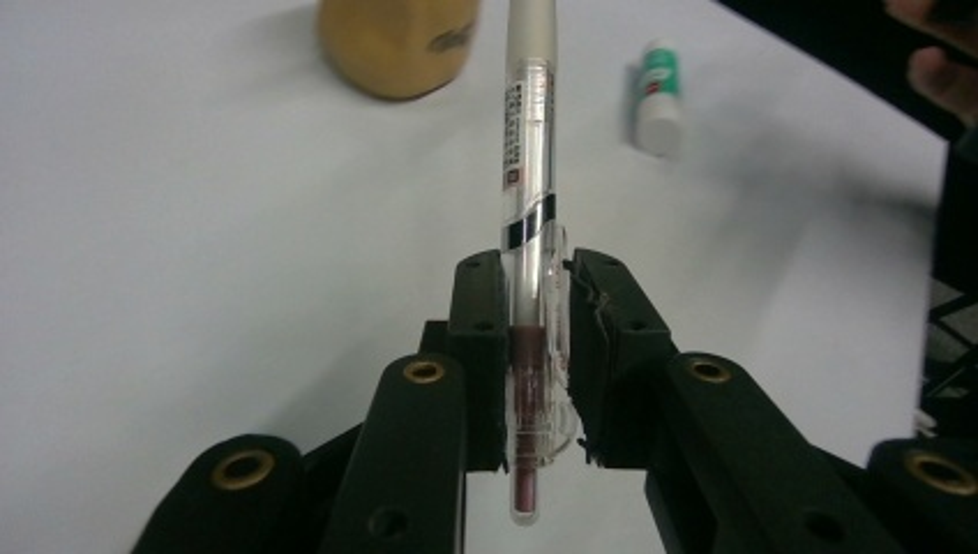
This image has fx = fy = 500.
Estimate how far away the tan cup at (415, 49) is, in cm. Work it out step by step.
True span ≈ 7.4 cm
Edges: (324, 49), (469, 49)
Span in the image = 469 − 324 = 145 px
Depth = focal length × true span ÷ span in the image = 500 × 7.4 ÷ 145 = 25.5 cm
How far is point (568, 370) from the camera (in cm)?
9.0
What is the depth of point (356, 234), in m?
0.206
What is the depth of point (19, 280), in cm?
16.0
